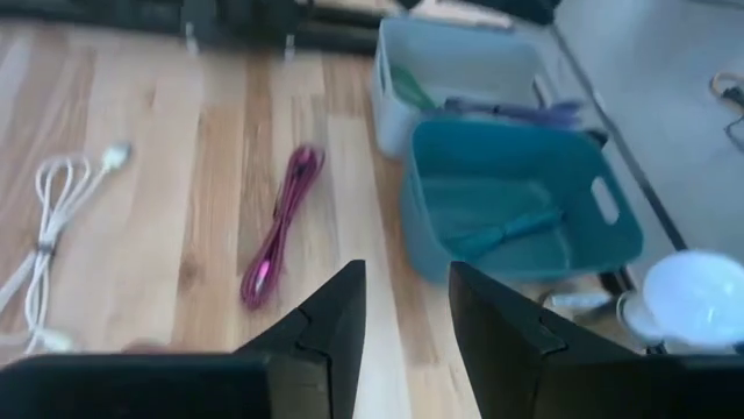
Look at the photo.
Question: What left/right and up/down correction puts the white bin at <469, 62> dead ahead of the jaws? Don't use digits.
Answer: right ten centimetres, then up six centimetres

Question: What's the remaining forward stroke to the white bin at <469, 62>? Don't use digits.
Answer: thirty-nine centimetres

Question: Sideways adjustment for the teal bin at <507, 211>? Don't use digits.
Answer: right thirteen centimetres

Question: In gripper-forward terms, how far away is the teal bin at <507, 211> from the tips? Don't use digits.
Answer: twenty-eight centimetres

